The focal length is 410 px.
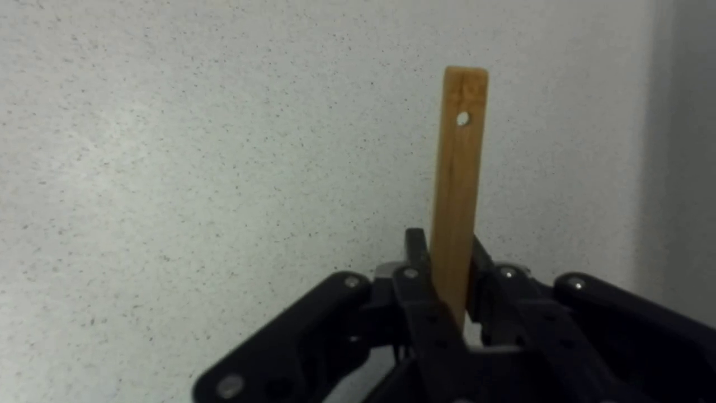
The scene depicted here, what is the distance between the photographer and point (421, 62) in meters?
0.376

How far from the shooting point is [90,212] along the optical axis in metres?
0.240

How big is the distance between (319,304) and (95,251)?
19.0 centimetres

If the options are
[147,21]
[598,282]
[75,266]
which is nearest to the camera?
[598,282]

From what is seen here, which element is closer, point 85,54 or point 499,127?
point 85,54

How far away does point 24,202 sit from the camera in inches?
9.03

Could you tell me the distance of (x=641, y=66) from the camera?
0.522 meters

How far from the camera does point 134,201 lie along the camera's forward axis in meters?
0.251

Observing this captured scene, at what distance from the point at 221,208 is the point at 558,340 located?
0.226 m

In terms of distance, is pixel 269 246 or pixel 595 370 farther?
pixel 269 246

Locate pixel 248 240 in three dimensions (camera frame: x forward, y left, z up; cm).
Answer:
(27.2, 7.3, -2.6)

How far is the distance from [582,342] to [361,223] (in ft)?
0.736

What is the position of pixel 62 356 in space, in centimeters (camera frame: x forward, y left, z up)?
(21.9, 15.8, -8.2)

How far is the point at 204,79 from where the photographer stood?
0.288 metres

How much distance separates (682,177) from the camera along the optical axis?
459 mm

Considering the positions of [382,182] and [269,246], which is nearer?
[269,246]

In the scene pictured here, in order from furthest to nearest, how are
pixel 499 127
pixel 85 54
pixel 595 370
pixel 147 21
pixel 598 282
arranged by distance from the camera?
1. pixel 499 127
2. pixel 147 21
3. pixel 85 54
4. pixel 598 282
5. pixel 595 370

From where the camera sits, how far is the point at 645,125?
1.596 feet

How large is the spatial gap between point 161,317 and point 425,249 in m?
0.177

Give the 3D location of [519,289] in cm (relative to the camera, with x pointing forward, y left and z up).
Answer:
(11.7, -4.6, -2.5)

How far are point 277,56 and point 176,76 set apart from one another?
0.077m

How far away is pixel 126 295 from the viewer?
237mm

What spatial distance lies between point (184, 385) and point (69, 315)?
2.88 inches
